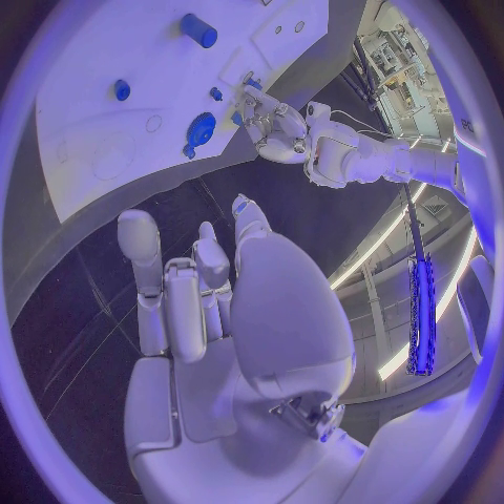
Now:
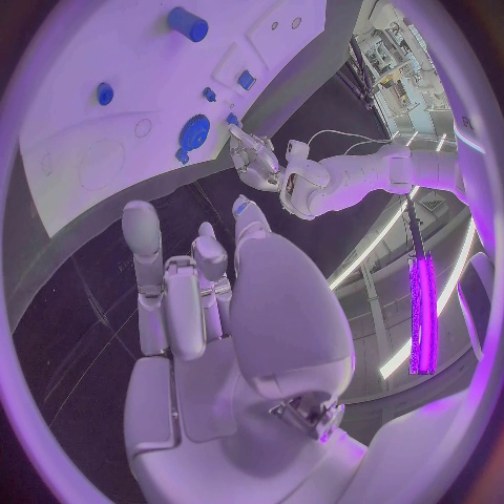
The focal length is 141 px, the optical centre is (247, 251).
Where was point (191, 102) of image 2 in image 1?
[198, 101]
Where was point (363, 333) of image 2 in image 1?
[363, 334]
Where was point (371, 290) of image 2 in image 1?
[372, 292]
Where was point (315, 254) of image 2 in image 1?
[316, 253]
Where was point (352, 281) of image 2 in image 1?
[353, 282]
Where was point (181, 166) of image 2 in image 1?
[187, 161]
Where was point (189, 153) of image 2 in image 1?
[195, 149]
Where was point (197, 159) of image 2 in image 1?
[203, 154]
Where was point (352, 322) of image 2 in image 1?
[352, 323]
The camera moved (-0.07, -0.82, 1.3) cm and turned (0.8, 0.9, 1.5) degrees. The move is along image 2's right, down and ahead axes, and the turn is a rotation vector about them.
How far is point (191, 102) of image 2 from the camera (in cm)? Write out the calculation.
In image 1: (198, 101)
Lens distortion: too large to triangulate
Estimated depth ≈ 15.0 cm
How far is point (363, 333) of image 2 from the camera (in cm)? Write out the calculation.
In image 1: (363, 334)
Lens distortion: too large to triangulate
Estimated depth ≈ 198.2 cm
